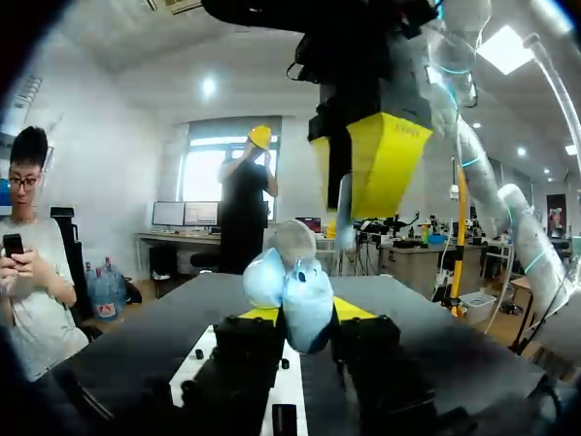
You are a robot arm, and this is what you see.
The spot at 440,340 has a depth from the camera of 23 centimetres.
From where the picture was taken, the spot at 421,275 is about 132 centimetres away.
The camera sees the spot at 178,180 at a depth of 279 centimetres.
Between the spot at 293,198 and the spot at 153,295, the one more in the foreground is the spot at 153,295.
